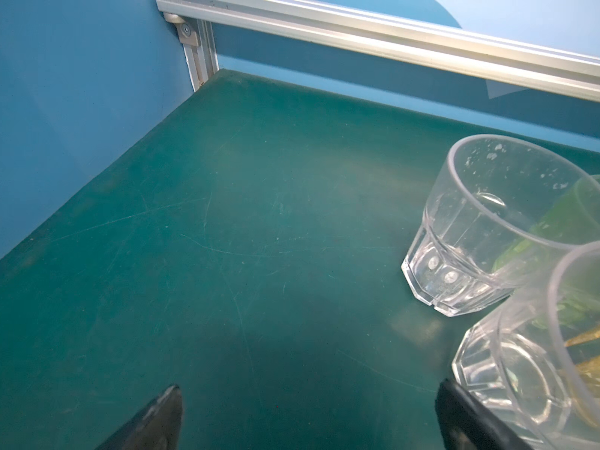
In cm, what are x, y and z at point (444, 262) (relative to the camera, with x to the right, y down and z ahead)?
(8.9, 2.2, 15.0)

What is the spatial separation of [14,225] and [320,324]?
0.840ft

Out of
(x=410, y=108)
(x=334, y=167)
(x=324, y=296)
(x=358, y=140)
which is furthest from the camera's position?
(x=410, y=108)

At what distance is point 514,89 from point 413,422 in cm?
37.3

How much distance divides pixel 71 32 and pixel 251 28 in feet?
0.548

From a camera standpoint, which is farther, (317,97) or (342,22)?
(317,97)

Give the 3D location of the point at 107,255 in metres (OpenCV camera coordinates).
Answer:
(-0.141, 0.022, 0.189)

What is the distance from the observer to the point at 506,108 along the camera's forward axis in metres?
0.330

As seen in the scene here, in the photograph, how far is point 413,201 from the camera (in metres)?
0.248

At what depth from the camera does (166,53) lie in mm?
350

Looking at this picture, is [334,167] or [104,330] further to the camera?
[334,167]

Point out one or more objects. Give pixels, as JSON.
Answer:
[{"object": "clear glass", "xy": [519, 369]}]

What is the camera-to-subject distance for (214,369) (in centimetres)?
14.5

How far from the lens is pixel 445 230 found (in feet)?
0.459

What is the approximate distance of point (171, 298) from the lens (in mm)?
171

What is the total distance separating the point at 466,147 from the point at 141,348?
9.00 inches

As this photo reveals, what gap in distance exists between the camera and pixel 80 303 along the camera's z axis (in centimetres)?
16.6

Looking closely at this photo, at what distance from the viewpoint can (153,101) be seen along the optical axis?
337mm
